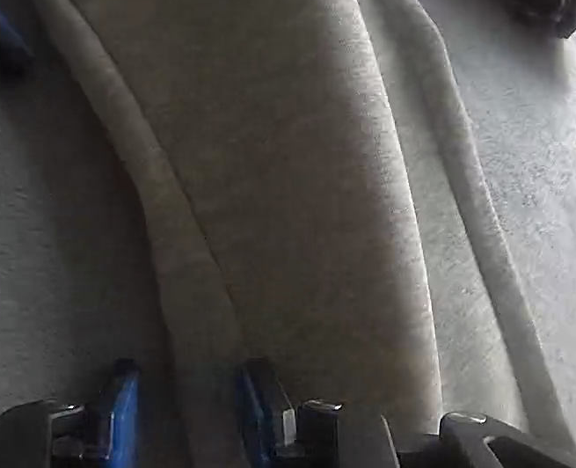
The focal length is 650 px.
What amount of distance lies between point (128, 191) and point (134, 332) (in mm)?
38

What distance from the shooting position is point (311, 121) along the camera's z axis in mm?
155

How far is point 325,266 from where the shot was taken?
14.1 cm

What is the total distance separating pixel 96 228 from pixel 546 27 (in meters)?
0.361

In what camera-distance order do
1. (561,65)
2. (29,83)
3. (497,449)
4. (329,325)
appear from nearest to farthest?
1. (497,449)
2. (329,325)
3. (29,83)
4. (561,65)

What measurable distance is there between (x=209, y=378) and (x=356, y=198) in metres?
0.051

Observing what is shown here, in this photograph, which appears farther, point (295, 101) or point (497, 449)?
point (295, 101)

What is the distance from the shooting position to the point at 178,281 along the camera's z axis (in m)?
0.154

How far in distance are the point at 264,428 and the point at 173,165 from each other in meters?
0.082

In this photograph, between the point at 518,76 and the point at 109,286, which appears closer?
the point at 109,286

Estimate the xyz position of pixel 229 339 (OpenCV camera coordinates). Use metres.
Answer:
(-0.013, 0.023, 0.142)

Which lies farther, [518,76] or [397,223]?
[518,76]

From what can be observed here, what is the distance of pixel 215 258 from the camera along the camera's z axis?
155 millimetres

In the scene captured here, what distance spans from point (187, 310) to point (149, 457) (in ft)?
0.114

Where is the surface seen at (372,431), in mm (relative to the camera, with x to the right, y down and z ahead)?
(12, 28, 90)

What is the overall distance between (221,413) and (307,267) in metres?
0.037

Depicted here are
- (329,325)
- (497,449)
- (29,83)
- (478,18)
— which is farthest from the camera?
(478,18)

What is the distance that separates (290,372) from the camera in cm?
13.7

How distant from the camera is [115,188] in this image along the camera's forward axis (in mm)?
167

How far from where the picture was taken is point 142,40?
6.48 inches

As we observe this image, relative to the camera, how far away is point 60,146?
0.527 feet

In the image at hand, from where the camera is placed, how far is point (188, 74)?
0.162 m

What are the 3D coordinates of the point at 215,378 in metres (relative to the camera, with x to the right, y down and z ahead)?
(-0.015, 0.031, 0.140)
